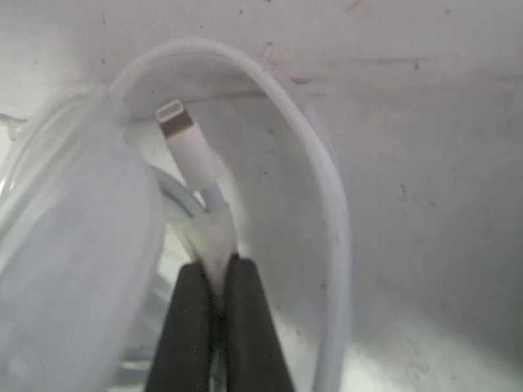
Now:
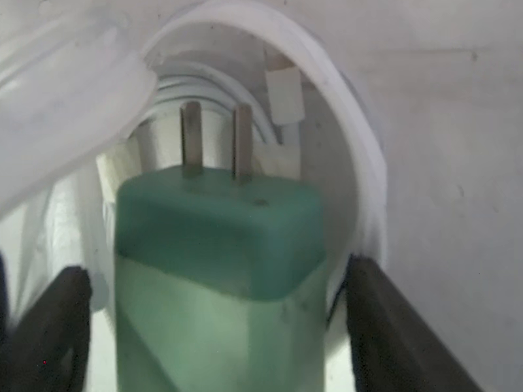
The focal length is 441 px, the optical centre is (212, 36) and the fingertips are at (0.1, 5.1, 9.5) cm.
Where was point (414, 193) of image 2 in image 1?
[362, 194]
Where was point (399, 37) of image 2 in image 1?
[350, 47]
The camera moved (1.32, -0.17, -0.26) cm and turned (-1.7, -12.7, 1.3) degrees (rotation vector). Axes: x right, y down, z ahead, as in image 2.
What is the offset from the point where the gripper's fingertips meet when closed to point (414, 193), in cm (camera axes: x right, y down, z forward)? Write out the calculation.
Same point in image 1: (362, 194)
Lens distortion: small
With the camera's turn undone = (362, 194) rotated by (1.7, 12.7, -1.3) degrees = (484, 191)
Parallax in x = 484 - 414 = 70 px
Pixels from centre = 484 - 212 = 272 px
Depth = (focal length * move right - pixels from centre * move ahead) / parallax = (441 * 1.32 - 272 * (-0.26)) / 70 = (582.12 - (-70.72)) / 70 = 652.84 / 70 = 9.3 cm
Right of the camera ≈ 4.3 cm
Down from the camera ≈ 3.1 cm
Offset = (right, down, depth) - fingertips = (4.3, 3.1, 9.3) - (0.1, 5.1, 9.5) = (4.2, -2.0, -0.2) cm
Between the fingers? no
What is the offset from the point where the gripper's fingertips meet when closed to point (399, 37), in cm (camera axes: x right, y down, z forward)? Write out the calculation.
Same point in image 1: (350, 47)
Lens distortion: small
With the camera's turn undone = (350, 47) rotated by (1.7, 12.7, -1.3) degrees = (467, 30)
Parallax in x = 467 - 399 = 68 px
Pixels from centre = 467 - 212 = 255 px
Depth = (focal length * move right - pixels from centre * move ahead) / parallax = (441 * 1.32 - 255 * (-0.26)) / 68 = (582.12 - (-66.3)) / 68 = 648.42 / 68 = 9.5 cm
Right of the camera = (x - centre x) * depth / focal length = (399 - 212) * 9.5 / 441 = 4.0 cm
Down from the camera = (y - centre y) * depth / focal length = (37 - 36) * 9.5 / 441 = 0.0 cm
Offset = (right, down, depth) - fingertips = (4.0, 0.0, 9.5) - (0.1, 5.1, 9.5) = (3.9, -5.1, 0.0) cm
Between the fingers? no
